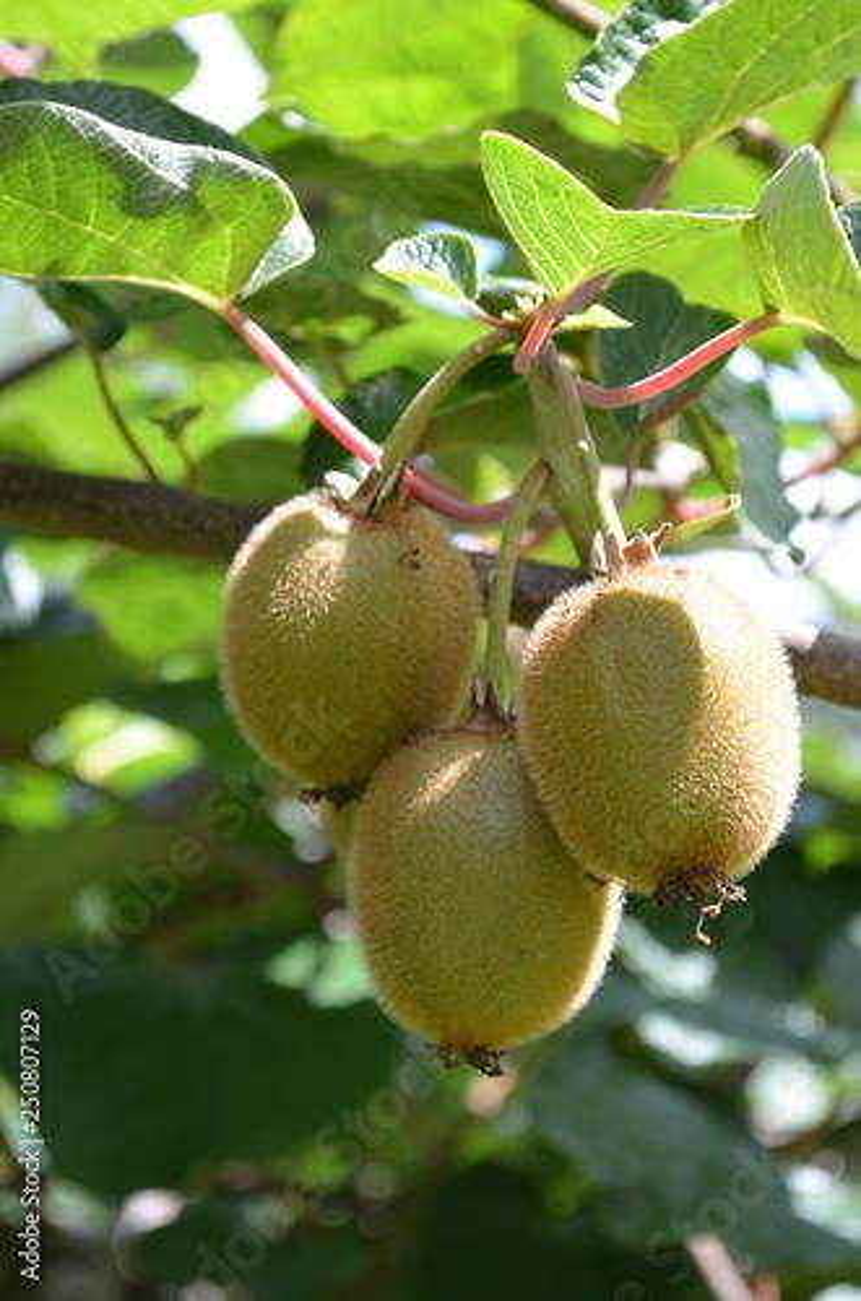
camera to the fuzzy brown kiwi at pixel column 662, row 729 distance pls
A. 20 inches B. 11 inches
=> A
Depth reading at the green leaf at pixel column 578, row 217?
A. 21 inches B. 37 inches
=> A
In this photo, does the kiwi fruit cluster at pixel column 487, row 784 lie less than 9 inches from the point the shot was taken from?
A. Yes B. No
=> B
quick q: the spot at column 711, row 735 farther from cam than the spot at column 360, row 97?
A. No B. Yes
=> A
